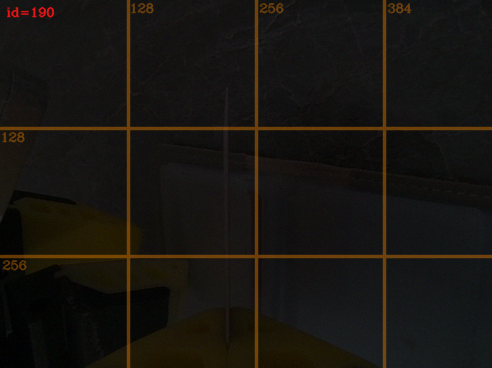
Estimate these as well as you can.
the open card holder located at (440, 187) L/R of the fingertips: Right.
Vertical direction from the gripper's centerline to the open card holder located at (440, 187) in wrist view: Up.
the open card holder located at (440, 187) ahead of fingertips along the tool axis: 0.033 metres.
